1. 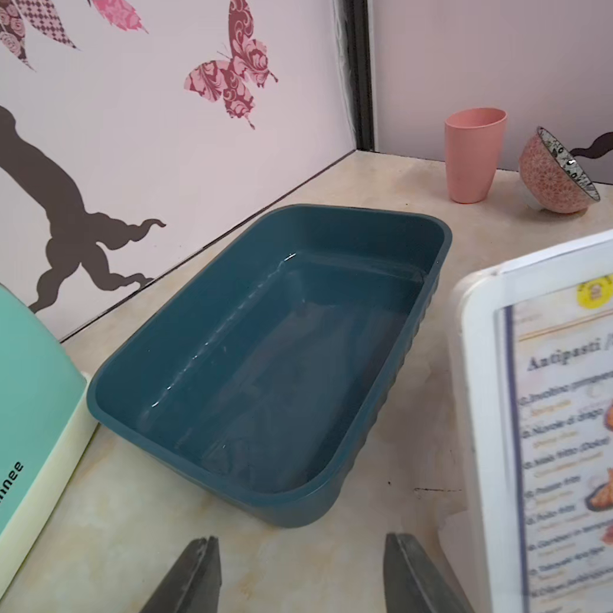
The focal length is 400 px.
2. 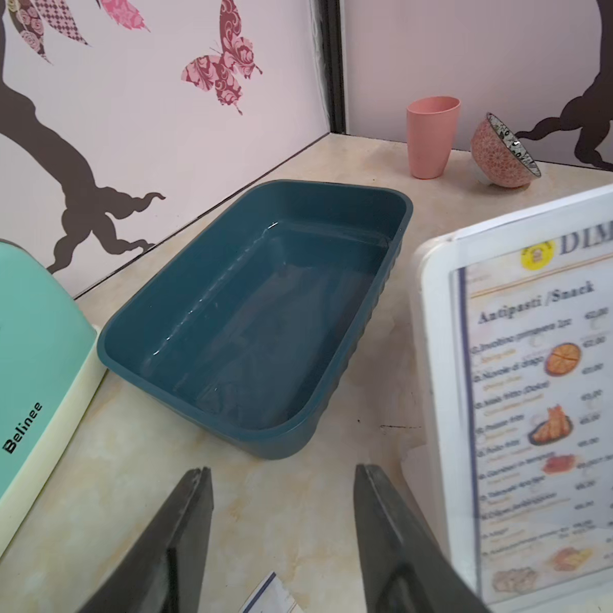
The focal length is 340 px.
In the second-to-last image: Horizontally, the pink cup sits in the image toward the right.
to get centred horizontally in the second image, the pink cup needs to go left.
